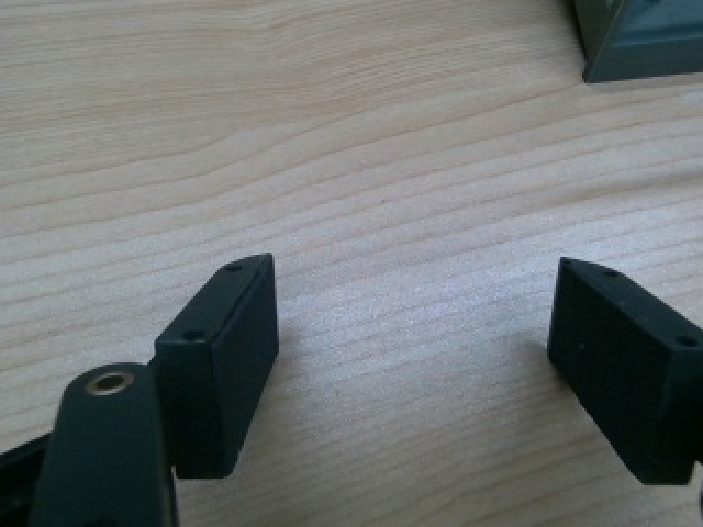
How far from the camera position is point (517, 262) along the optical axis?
11.9cm

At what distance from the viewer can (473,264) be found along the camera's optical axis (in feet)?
0.389

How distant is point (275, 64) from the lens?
15.6 centimetres

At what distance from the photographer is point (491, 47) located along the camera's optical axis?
16.0cm

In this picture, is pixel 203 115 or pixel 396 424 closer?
pixel 396 424

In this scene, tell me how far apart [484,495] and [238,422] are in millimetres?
53

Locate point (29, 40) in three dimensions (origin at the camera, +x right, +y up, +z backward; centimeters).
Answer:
(-10.9, 7.6, -16.3)

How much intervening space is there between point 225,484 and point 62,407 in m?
0.046

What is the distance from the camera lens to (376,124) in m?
0.142

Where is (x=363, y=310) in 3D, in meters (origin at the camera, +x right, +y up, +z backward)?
(0.003, -0.011, -0.113)

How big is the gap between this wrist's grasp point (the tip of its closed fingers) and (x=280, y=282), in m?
0.032

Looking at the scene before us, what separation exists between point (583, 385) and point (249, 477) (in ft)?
0.217

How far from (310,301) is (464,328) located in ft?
0.121

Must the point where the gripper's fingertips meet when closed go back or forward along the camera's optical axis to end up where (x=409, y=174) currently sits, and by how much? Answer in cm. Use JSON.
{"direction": "forward", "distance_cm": 2.1}

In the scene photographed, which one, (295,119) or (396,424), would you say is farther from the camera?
(295,119)

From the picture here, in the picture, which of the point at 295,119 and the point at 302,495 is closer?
the point at 302,495

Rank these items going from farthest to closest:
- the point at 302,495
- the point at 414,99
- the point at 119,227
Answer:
1. the point at 414,99
2. the point at 119,227
3. the point at 302,495

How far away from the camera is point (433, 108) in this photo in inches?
5.72

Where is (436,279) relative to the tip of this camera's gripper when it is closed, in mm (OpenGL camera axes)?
(6, 2, -5)

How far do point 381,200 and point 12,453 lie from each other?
0.308 feet

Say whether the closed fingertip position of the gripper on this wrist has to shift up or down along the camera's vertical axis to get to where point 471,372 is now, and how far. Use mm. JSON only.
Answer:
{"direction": "down", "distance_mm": 18}

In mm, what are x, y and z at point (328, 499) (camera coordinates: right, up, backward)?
(-4, -47, -94)

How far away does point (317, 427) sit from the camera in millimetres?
100

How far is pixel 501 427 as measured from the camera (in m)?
0.100

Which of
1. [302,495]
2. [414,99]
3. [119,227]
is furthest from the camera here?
[414,99]

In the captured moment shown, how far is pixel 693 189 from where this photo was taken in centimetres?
12.9
